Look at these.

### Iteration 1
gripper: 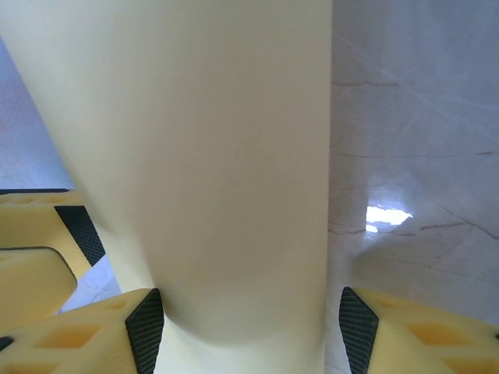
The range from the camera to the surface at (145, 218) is 9 cm.

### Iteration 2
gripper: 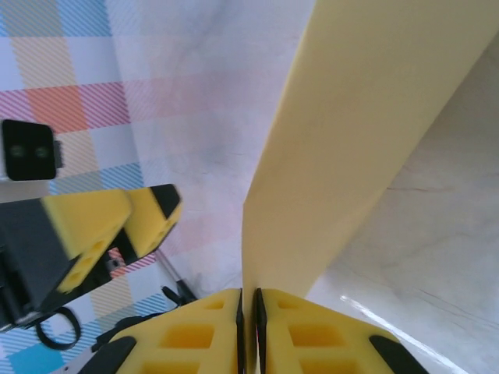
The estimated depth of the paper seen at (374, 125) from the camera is 12 cm.

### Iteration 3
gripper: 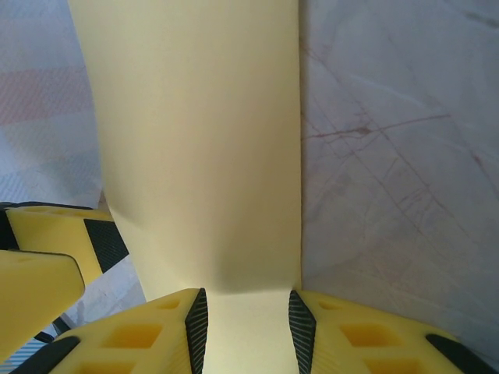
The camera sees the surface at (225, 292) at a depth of 11 cm.
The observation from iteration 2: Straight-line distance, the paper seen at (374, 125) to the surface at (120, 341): 11 cm.

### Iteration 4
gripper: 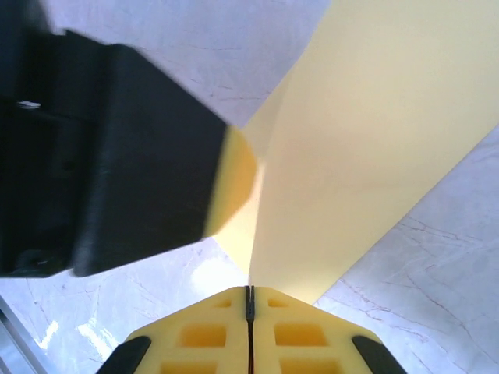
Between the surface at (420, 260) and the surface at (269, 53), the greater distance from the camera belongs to the surface at (269, 53).
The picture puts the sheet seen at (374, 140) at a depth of 15 cm.
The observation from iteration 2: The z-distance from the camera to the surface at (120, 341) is 6 cm.
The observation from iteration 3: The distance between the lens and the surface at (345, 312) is 7 cm.
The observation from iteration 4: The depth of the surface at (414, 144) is 15 cm.
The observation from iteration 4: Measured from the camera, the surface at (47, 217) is 8 cm away.
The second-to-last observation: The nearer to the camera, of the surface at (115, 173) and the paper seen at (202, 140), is the paper seen at (202, 140).
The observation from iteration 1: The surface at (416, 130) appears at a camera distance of 7 cm.
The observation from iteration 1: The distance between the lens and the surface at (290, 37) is 7 cm.
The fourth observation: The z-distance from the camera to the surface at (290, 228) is 17 cm.
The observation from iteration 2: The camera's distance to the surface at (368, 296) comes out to 17 cm.
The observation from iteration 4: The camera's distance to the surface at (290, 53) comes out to 18 cm.
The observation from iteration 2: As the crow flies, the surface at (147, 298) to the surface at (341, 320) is 79 cm.
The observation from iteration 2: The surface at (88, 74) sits 60 cm from the camera.
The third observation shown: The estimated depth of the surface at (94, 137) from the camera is 14 cm.
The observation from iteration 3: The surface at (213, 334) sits 13 cm from the camera.
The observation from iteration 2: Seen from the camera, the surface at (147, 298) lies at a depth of 77 cm.
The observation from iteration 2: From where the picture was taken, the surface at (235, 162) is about 26 cm away.
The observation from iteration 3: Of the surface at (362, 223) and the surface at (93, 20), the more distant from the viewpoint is the surface at (93, 20).
